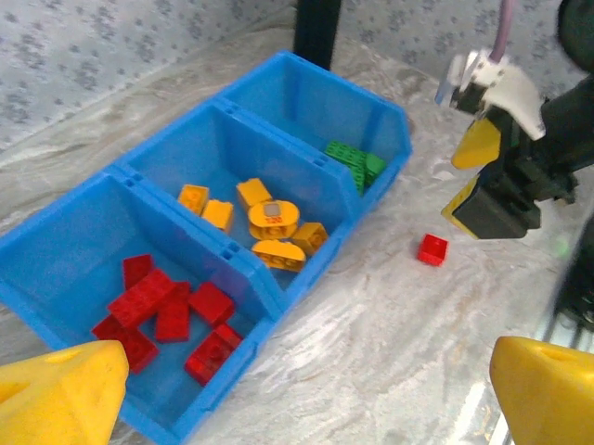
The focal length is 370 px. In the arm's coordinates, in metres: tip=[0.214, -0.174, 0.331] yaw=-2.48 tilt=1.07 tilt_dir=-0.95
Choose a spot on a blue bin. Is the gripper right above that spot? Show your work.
Blue bin: at (266, 129)
Spot straight below the gripper: below the picture
Error right in the picture ≈ -0.032 m
Error up in the picture ≈ 0.322 m
Picture right, in the arm's axes = (cos(yaw), sin(yaw)) = (cos(-2.48), sin(-2.48)) = (-0.789, -0.614)
Picture up, in the arm's axes = (-sin(yaw), cos(yaw)) = (0.614, -0.789)
Move = error right × picture right + error up × picture up = -0.032 × (-0.789, -0.614) + 0.322 × (0.614, -0.789) = (0.223, -0.234) m
Goal = tip + move = (0.214, -0.174) + (0.223, -0.234) = (0.437, -0.408) m
Length of the move = √(0.223² + (-0.234)²) = 0.323 m
Lined up (within 0.02 m)? 0.323 ≥ 0.02, so no
